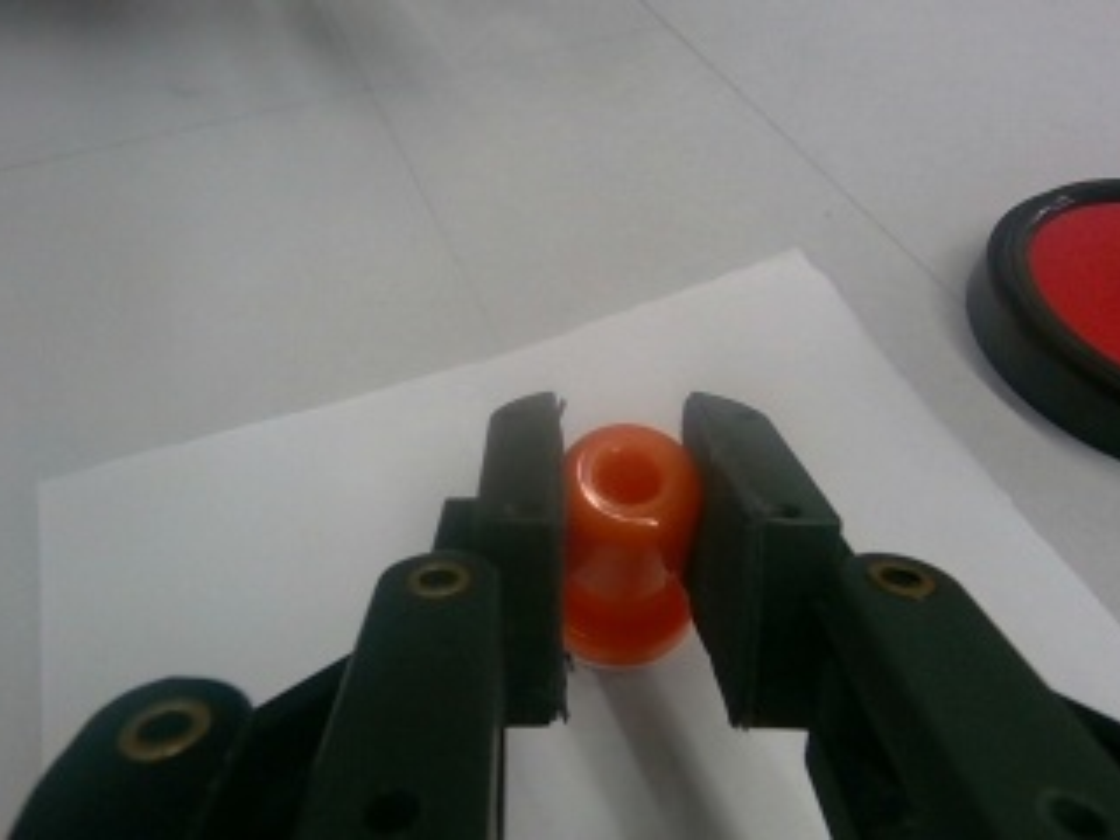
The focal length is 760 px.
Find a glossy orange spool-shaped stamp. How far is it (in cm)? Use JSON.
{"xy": [631, 477], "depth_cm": 9.7}
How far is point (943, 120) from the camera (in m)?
0.20
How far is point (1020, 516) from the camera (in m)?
0.12
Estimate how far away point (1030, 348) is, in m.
0.14
